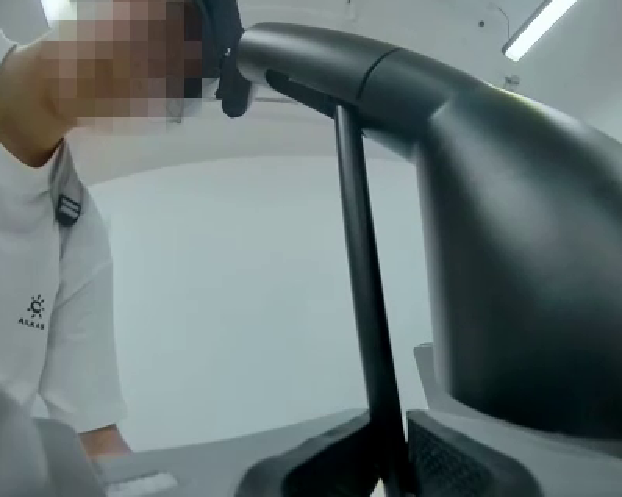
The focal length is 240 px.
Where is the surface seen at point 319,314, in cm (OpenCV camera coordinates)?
(4.1, 39.5, 140.0)

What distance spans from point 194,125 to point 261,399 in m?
2.359

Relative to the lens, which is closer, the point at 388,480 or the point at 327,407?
the point at 388,480

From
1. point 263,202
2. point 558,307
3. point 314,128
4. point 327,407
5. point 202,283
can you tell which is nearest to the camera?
point 558,307

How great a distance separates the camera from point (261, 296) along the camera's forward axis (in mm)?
1444

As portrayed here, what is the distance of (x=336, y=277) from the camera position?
1502 millimetres

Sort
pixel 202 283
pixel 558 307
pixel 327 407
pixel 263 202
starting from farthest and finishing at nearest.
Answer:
pixel 263 202 → pixel 202 283 → pixel 327 407 → pixel 558 307

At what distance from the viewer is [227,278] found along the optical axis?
1481 mm

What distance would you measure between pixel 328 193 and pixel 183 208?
3.351 feet

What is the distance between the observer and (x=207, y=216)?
65.01 inches

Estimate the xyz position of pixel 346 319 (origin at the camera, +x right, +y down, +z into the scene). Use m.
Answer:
(0.201, 0.429, 1.387)

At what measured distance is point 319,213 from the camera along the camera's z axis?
1713mm

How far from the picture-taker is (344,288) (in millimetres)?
1470

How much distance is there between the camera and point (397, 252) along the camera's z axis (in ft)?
5.288

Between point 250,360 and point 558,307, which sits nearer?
point 558,307

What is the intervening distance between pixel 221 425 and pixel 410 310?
136.1 cm

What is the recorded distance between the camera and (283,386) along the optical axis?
1235 mm

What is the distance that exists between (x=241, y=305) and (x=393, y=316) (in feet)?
3.066

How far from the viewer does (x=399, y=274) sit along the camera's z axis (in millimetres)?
1531

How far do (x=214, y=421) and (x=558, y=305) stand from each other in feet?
5.192

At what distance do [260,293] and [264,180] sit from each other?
0.837 meters

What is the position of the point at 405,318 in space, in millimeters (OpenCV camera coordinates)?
(596, 443, 1387)
